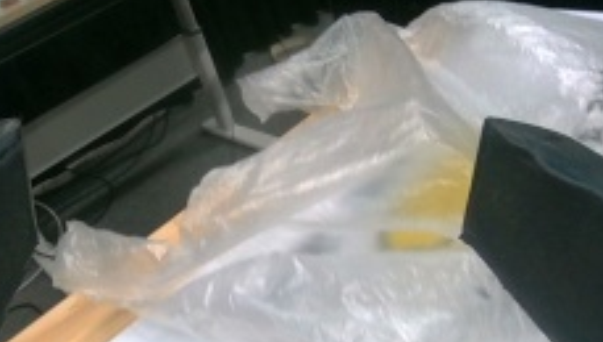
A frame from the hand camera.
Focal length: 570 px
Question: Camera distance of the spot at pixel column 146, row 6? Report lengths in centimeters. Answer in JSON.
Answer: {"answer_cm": 173.3}

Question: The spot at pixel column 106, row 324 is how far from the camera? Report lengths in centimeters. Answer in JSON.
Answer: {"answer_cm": 39.6}

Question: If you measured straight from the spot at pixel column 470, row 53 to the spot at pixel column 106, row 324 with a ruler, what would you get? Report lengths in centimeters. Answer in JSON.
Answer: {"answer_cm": 32.6}

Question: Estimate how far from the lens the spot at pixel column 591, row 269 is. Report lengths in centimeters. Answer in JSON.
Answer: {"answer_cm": 8.3}

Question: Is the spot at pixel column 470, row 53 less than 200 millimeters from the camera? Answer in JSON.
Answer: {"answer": false}

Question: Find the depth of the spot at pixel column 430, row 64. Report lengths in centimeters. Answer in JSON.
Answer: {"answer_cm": 46.1}

